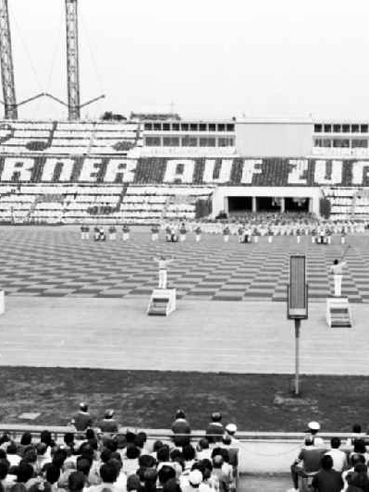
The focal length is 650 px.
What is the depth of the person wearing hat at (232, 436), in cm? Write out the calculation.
Opposite edges: (230, 422), (234, 446)
Physical size ≈ 37.1 cm
Size in pixels = sqrt((234 - 230)^2 + (446 - 422)^2) = 24 px
Depth = focal length * physical size / size in pixels = 650 * 37.1 / 24 = 1004.8 cm
